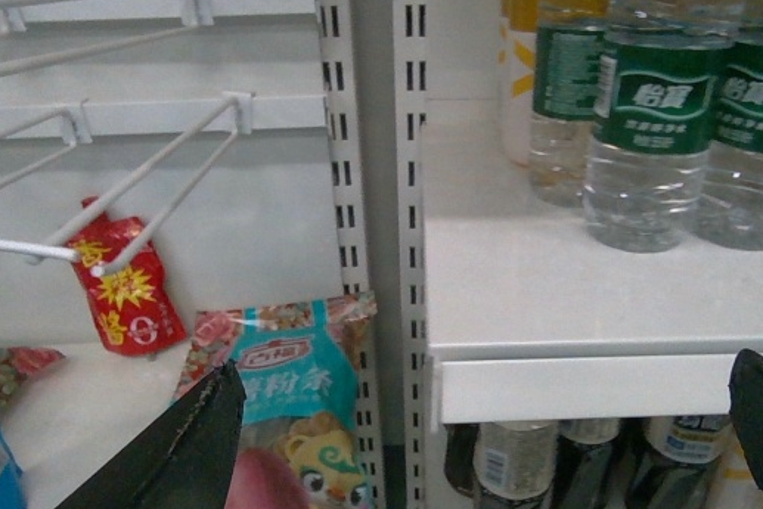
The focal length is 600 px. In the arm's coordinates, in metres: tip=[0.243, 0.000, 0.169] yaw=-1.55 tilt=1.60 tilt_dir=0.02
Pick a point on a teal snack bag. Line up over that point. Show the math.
Teal snack bag: at (298, 449)
Where the gripper would land: below the image
Offset right in the image ~ -0.118 m
Offset up in the image ~ 0.259 m
Image right, in the arm's axes = (cos(yaw), sin(yaw)) = (cos(-1.55), sin(-1.55)) = (0.021, -1.000)
Image up, in the arm's axes = (-sin(yaw), cos(yaw)) = (1.000, 0.021)
Move = offset right * image right + offset up * image up = -0.118 * (0.021, -1.000) + 0.259 * (1.000, 0.021) = (0.257, 0.123) m
Target = tip + move = (0.243, 0.000) + (0.257, 0.123) = (0.500, 0.123) m
Distance to move = sqrt(0.257**2 + 0.123**2) = 0.285 m
Already lined up (within 0.02 m)? 0.285 >= 0.02, so no
